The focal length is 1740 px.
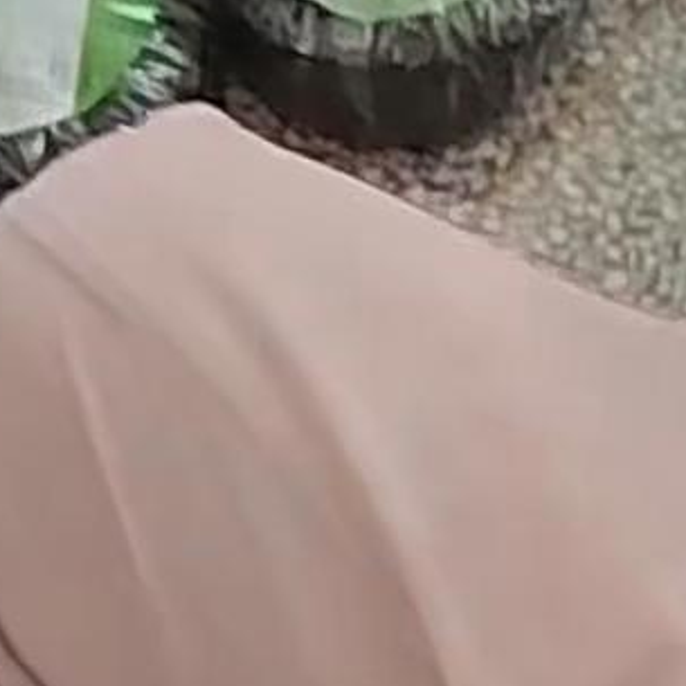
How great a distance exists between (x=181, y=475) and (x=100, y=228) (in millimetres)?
60

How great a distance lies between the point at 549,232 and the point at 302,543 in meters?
0.558

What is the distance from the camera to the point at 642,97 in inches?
35.80

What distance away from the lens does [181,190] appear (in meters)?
0.375

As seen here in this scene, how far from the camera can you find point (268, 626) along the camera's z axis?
336 mm

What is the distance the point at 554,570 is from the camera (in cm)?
32.6

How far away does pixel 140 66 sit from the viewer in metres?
0.851

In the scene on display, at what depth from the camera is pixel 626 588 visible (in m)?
0.326

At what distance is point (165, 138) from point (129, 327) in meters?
0.063

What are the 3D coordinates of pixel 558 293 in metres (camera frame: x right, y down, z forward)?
(0.047, -0.011, 0.378)

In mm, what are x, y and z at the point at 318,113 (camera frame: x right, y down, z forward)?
(-12, -116, 892)

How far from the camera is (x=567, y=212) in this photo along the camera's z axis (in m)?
0.874

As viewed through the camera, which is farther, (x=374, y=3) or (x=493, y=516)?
(x=374, y=3)

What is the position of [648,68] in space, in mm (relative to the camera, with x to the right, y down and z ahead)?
(159, -142, 919)

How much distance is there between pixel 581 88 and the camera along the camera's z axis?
36.07 inches

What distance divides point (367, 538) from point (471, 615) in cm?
2.4

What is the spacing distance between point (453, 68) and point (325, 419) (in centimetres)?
54.8

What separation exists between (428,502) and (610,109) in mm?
609

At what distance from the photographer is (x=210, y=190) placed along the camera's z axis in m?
0.376
